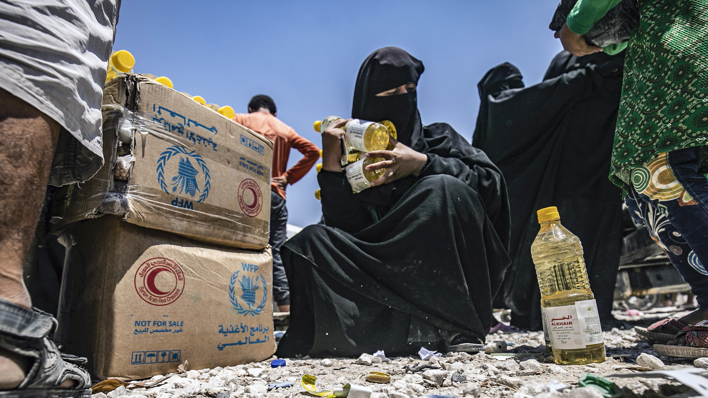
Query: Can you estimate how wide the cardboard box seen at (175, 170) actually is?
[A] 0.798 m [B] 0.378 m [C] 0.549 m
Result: [B] 0.378 m
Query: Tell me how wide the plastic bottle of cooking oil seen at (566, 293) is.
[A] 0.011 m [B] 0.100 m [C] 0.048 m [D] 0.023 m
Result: [B] 0.100 m
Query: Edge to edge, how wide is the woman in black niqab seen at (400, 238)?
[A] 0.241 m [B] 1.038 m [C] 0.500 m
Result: [C] 0.500 m
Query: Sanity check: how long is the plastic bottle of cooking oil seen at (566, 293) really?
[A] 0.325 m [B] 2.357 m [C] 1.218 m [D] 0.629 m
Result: [A] 0.325 m
